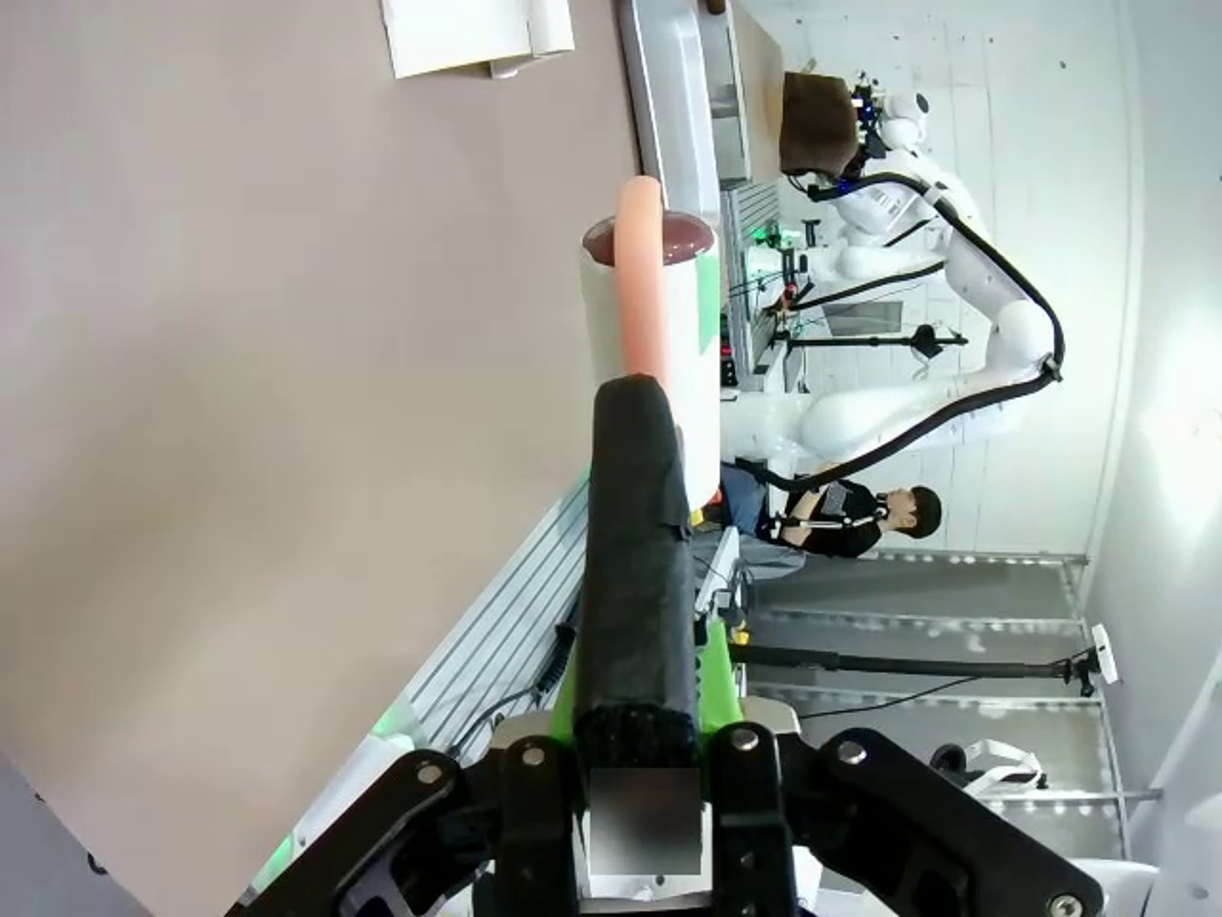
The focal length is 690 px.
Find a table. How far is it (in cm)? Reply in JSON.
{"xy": [289, 383], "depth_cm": 30.8}
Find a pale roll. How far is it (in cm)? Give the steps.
Pixel: (653, 287)
Opposite edges: (616, 283), (664, 281)
Size in pixels = √((664 - 616)² + (283 - 281)²) = 48 px
Actual size ≈ 1.3 cm
Depth = focal length × actual size / size in pixels = 690 × 1.3 / 48 = 18.7 cm
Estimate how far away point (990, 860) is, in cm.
7.3
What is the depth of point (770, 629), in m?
3.99
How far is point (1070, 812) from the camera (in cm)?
267.3
